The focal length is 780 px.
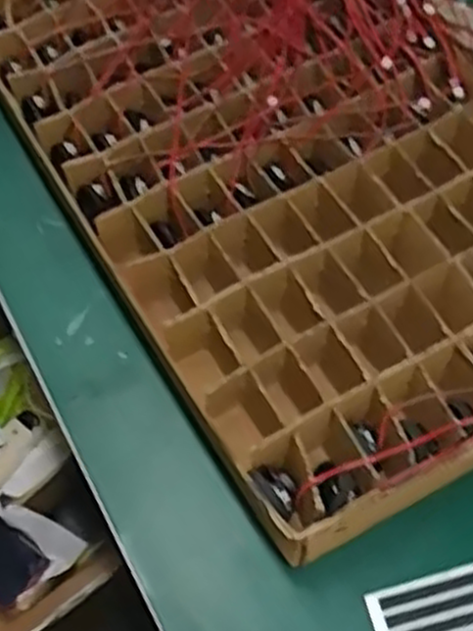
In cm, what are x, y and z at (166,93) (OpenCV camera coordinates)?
(-4.3, -13.3, 51.3)

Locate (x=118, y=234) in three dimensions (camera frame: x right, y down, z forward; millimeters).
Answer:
(-68, -44, 469)

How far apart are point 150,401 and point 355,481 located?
13.1 centimetres

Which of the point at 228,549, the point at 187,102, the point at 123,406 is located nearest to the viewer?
the point at 228,549

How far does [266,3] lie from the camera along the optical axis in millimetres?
545

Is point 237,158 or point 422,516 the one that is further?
point 237,158

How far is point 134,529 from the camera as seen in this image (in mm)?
395

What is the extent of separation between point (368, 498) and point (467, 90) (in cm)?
27.1

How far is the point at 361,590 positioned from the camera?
14.37 inches

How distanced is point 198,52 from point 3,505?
0.549m

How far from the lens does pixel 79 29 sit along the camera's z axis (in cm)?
55.1

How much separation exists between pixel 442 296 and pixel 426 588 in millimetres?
158

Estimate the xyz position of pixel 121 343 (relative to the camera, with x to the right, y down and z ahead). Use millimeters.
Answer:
(-67, 18, 457)

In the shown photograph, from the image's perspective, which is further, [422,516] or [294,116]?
[294,116]

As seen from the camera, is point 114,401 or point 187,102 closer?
point 114,401

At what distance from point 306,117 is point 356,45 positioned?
67 millimetres

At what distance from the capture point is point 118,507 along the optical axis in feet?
1.322

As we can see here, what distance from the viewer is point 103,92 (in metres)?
0.508

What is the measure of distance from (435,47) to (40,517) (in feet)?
2.019

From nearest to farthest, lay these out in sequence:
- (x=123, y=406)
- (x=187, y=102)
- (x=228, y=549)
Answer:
(x=228, y=549), (x=123, y=406), (x=187, y=102)

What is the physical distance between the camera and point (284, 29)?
533 millimetres

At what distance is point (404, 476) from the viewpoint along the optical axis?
1.172 feet

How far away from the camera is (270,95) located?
49.8 cm
